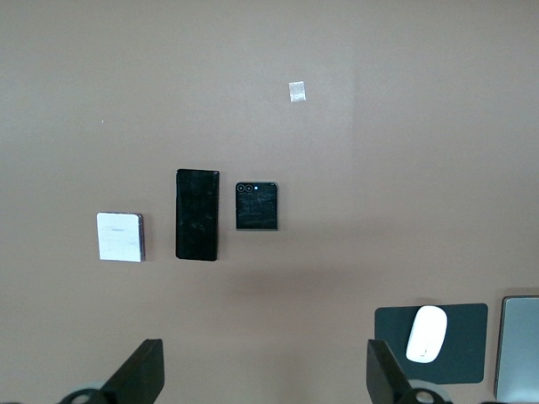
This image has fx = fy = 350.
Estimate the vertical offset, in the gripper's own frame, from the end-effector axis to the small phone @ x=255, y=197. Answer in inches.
The gripper's vertical error to the small phone @ x=255, y=197, expressed in its own frame, is 2.3 inches up.
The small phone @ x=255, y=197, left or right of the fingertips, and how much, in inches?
1.8 inches to the left to line up with the small phone @ x=255, y=197.
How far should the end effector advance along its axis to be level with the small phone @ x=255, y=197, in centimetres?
43.4 centimetres in the pointing direction.
